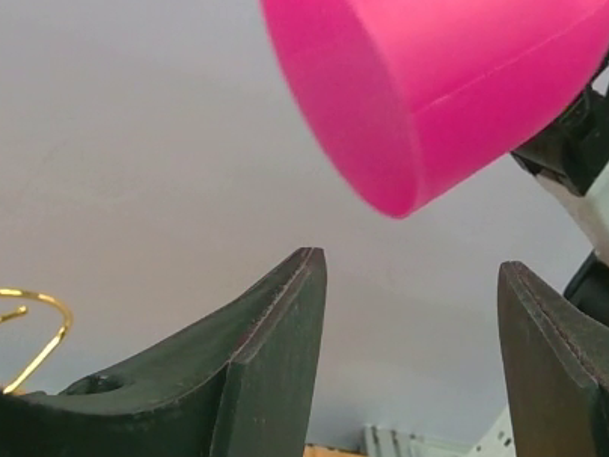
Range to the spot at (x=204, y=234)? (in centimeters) about 87.1 cm
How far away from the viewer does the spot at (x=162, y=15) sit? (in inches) about 30.8 in
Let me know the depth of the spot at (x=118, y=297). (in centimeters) about 89.9 cm
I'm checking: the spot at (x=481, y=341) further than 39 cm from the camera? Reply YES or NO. YES
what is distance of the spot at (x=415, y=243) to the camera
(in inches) about 34.3 in
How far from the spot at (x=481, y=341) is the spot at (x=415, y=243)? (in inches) about 7.2 in
